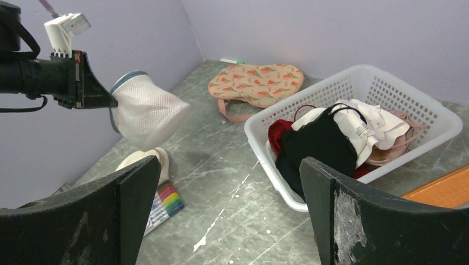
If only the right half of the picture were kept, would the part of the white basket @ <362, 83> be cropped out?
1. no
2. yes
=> 1. no
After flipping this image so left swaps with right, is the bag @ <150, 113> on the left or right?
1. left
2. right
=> 2. right
